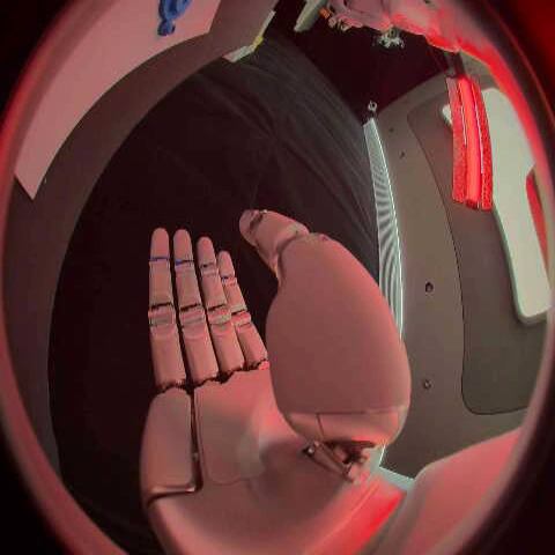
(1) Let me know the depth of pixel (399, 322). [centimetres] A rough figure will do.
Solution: 120
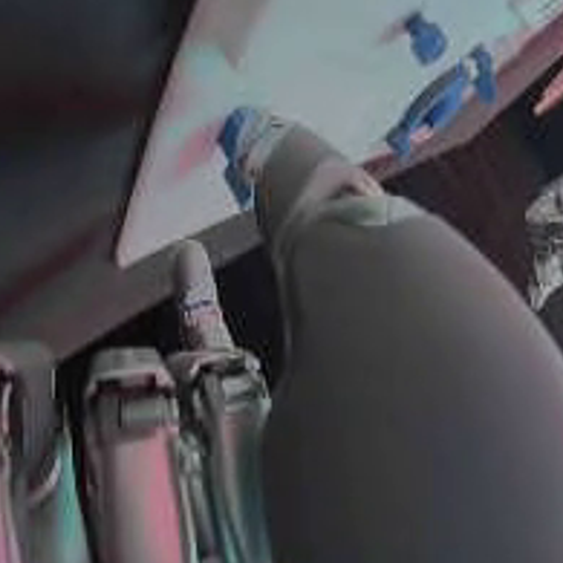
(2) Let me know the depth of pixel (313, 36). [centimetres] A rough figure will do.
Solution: 12
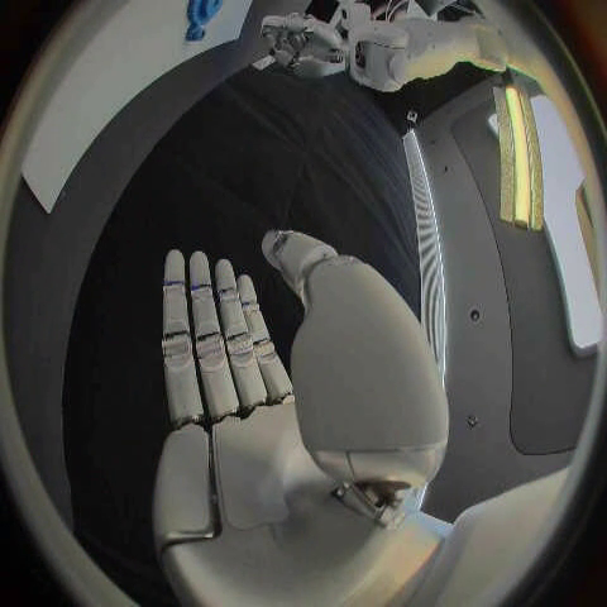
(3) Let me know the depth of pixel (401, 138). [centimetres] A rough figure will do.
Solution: 176
